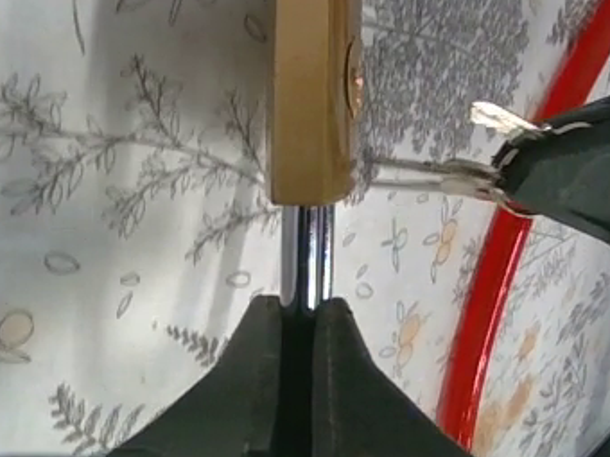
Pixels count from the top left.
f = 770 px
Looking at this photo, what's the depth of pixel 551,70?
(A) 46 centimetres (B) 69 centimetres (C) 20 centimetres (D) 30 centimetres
D
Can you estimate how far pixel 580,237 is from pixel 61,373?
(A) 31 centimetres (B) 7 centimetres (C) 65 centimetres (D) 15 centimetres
A
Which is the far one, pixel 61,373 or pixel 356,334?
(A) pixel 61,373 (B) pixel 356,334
A
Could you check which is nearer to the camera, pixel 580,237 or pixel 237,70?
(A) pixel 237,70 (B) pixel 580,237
A
